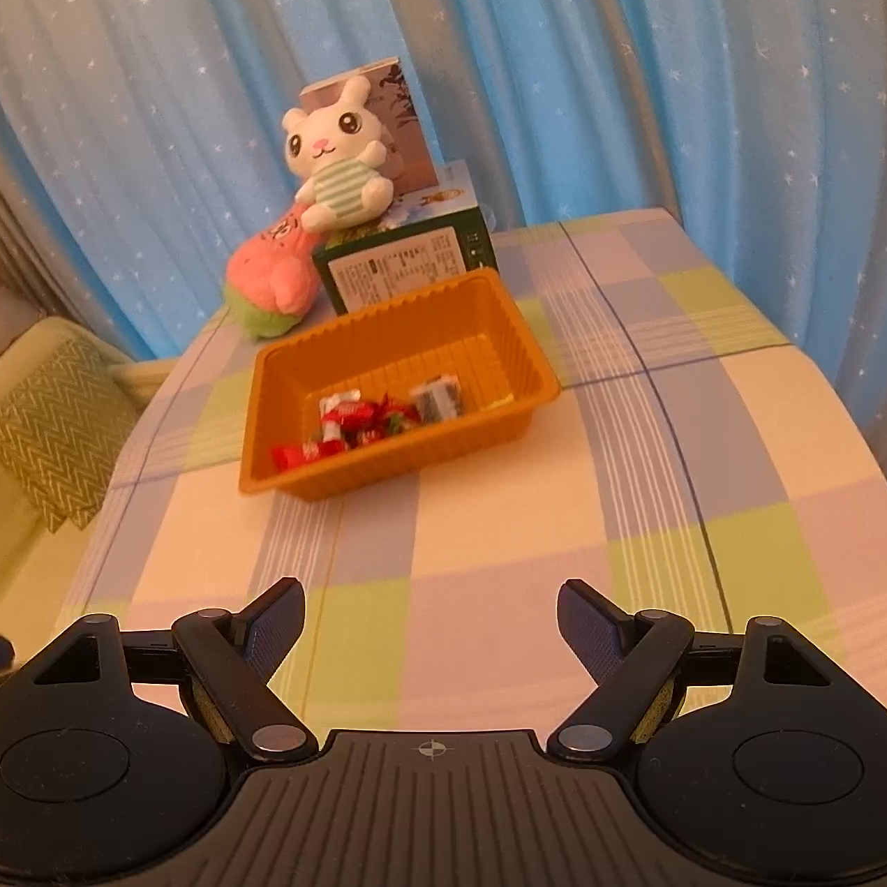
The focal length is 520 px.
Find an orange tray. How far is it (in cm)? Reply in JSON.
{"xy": [465, 327], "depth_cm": 55.0}
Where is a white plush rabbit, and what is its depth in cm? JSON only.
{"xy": [333, 148], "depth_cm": 51.3}
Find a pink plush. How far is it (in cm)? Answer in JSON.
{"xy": [271, 271], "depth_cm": 64.6}
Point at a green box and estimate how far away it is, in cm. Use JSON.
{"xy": [430, 236], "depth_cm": 55.0}
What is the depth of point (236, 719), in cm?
6.0
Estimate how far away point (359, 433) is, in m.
0.479
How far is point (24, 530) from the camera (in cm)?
111.0
